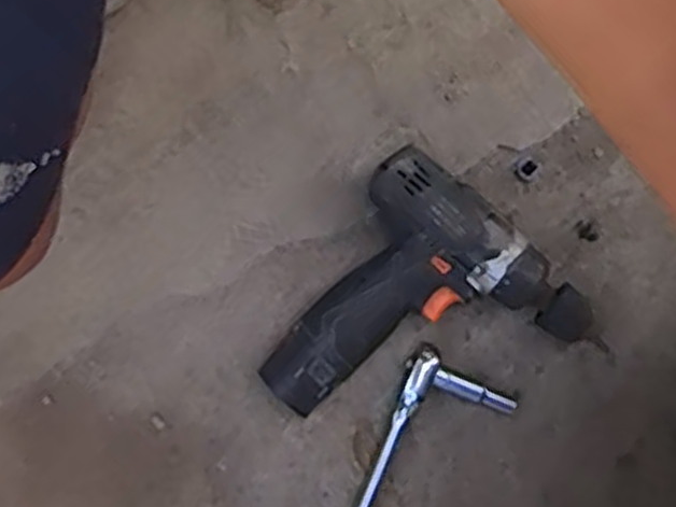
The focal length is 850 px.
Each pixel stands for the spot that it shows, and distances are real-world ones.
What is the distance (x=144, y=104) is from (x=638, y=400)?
42.8 centimetres

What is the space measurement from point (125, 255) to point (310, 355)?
163 millimetres

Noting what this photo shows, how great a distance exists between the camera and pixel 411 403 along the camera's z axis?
59.4 centimetres

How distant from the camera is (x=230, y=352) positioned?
2.090 ft

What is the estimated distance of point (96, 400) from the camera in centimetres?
63.5

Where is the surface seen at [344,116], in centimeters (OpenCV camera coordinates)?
(0.5, -10.5, 64.4)

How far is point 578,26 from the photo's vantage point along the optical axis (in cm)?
26.5

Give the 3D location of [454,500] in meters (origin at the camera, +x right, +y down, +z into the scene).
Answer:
(0.082, 0.167, 0.604)

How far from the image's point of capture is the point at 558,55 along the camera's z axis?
29.3 centimetres

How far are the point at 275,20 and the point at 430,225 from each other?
0.687ft

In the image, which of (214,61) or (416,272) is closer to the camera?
(416,272)

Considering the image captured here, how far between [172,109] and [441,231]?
0.750 feet

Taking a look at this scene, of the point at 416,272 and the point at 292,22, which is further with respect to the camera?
the point at 292,22

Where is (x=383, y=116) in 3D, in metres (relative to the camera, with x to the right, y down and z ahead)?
(0.035, -0.105, 0.643)

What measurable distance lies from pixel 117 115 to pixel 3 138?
0.305 m

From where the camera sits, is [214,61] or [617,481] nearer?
[617,481]

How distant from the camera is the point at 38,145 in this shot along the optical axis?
367 mm

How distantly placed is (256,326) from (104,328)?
0.105 metres

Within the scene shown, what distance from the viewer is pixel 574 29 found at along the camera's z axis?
10.50 inches

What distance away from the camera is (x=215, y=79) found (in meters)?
0.656

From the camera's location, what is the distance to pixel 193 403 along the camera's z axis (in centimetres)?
63.3
